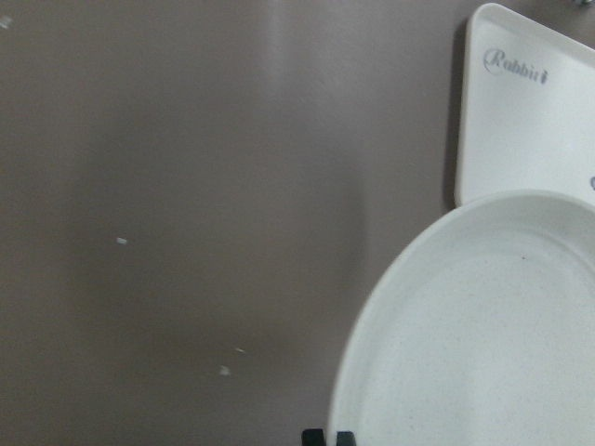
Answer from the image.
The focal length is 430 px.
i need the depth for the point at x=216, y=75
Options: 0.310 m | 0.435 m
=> 0.310 m
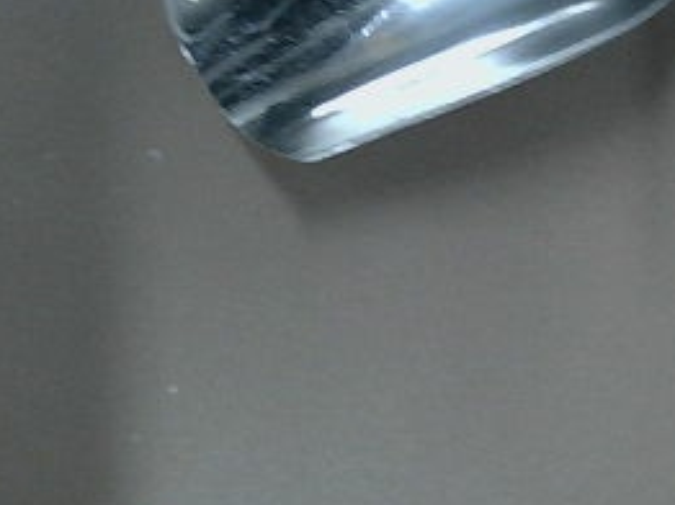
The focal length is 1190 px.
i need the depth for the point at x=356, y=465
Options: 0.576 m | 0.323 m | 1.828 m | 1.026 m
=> 0.323 m
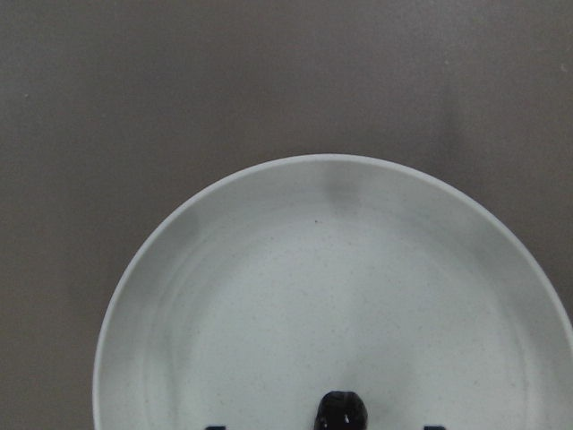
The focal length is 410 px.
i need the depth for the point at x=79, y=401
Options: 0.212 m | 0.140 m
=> 0.212 m
